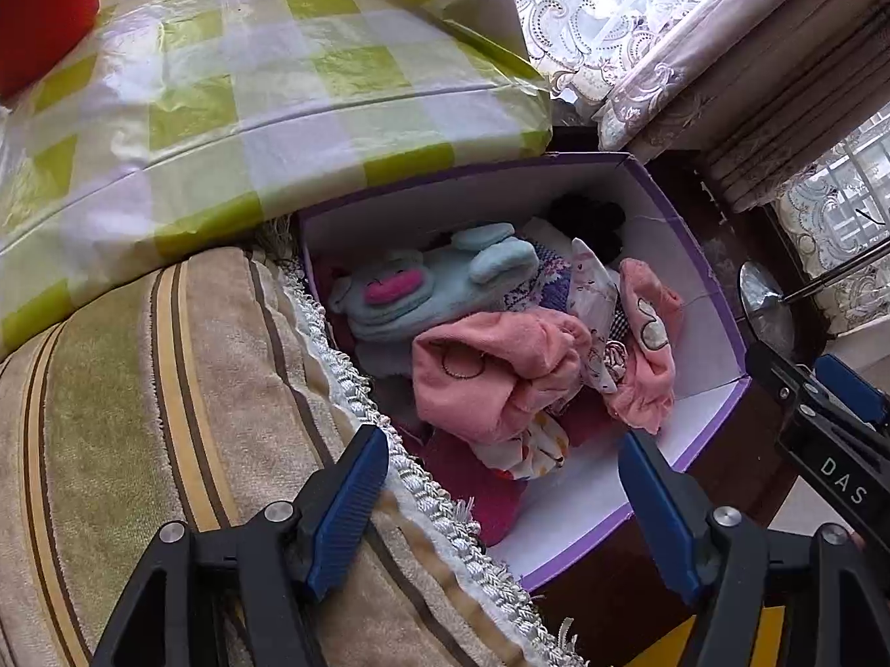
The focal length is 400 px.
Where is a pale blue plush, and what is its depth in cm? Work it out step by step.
Pixel: (473, 272)
Edge pixels: (347, 319), (532, 247)
Size in the image = √((532 - 347)² + (319 - 247)²) = 199 px
True size ≈ 11.7 cm
Depth = focal length × true size / size in the image = 400 × 11.7 / 199 = 23.5 cm
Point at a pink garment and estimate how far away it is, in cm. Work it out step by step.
Pixel: (488, 369)
Edge pixels: (497, 312), (509, 439)
Size in the image = √((509 - 497)² + (439 - 312)²) = 128 px
True size ≈ 7.5 cm
Depth = focal length × true size / size in the image = 400 × 7.5 / 128 = 23.4 cm
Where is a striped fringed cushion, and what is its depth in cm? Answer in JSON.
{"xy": [178, 396], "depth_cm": 9.5}
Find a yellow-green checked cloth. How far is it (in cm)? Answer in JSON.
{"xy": [298, 38], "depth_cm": 20.3}
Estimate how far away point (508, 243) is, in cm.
23.2
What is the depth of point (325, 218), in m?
0.202
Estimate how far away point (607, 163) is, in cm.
33.8
